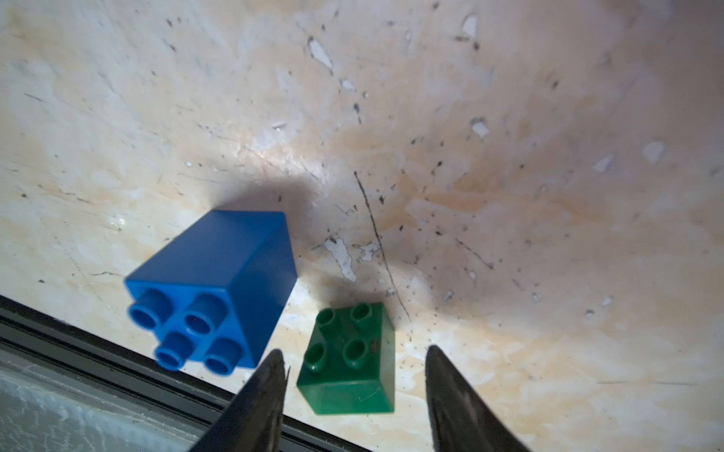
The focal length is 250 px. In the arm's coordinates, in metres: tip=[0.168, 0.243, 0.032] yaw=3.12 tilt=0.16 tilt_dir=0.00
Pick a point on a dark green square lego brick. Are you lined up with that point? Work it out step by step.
Dark green square lego brick: pixel (345, 383)
Going straight down, the gripper lands at: (355, 363)
Error right in the picture ≈ -0.001 m
Error up in the picture ≈ 0.002 m
Picture right, in the arm's axes = (cos(yaw), sin(yaw)) = (cos(3.12), sin(3.12)) = (-1.000, 0.022)
Picture up, in the arm's axes = (-sin(yaw), cos(yaw)) = (-0.022, -1.000)
Move = error right × picture right + error up × picture up = -0.001 × (-1.000, 0.022) + 0.002 × (-0.022, -1.000) = (0.001, -0.002) m
Target = tip + move = (0.168, 0.243) + (0.001, -0.002) = (0.169, 0.241) m
Distance to move = √(0.001² + (-0.002)²) = 0.002 m
Lined up (within 0.02 m)? 0.002 < 0.02, so yes
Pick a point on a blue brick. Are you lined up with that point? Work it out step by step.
Blue brick: pixel (209, 290)
Going straight down, the gripper lands at: (355, 363)
Error right in the picture ≈ -0.035 m
Error up in the picture ≈ 0.043 m
Picture right, in the arm's axes = (cos(yaw), sin(yaw)) = (cos(3.12), sin(3.12)) = (-1.000, 0.022)
Picture up, in the arm's axes = (-sin(yaw), cos(yaw)) = (-0.022, -1.000)
Move = error right × picture right + error up × picture up = -0.035 × (-1.000, 0.022) + 0.043 × (-0.022, -1.000) = (0.034, -0.044) m
Target = tip + move = (0.168, 0.243) + (0.034, -0.044) = (0.202, 0.199) m
Distance to move = √(0.034² + (-0.044)²) = 0.056 m
Lined up (within 0.02 m)? 0.056 ≥ 0.02, so no
